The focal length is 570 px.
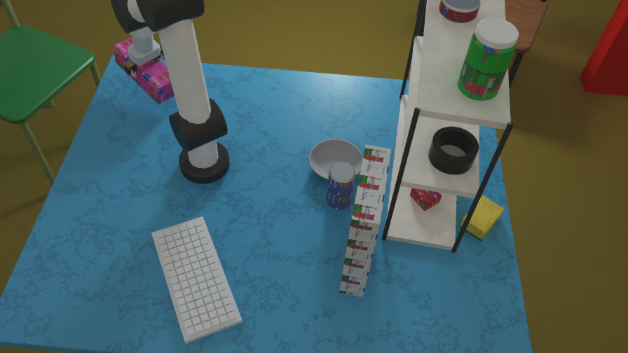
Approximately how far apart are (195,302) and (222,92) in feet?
2.286

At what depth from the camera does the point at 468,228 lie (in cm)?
143.4

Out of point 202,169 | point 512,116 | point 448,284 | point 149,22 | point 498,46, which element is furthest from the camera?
point 512,116

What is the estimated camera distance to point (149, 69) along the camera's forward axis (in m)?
1.606

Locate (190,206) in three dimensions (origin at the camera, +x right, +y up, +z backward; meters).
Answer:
(-0.316, -0.078, -1.460)

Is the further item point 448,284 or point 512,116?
point 512,116

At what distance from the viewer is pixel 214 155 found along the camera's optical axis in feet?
4.867

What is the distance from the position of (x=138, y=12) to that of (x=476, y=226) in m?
0.957

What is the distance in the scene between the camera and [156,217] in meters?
1.436

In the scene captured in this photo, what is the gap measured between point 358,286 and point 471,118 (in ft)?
1.513

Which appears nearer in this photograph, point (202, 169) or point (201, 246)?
point (201, 246)

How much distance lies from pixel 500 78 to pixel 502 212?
1.780 feet

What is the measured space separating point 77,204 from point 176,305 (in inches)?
16.02

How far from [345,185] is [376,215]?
11.92 inches

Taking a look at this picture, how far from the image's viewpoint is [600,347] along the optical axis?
2.081 metres

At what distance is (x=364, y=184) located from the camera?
44.91 inches

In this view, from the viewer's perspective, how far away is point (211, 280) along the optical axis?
131.4 cm

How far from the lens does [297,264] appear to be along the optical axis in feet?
4.492

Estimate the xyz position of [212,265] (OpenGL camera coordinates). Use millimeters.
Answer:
(-238, -210, -1338)

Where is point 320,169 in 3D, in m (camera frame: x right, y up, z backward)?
(0.018, 0.018, -1.546)

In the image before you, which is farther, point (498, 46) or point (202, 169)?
point (202, 169)

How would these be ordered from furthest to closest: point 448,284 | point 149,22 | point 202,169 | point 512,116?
point 512,116 > point 202,169 > point 448,284 > point 149,22

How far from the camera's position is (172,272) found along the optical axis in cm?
132.2
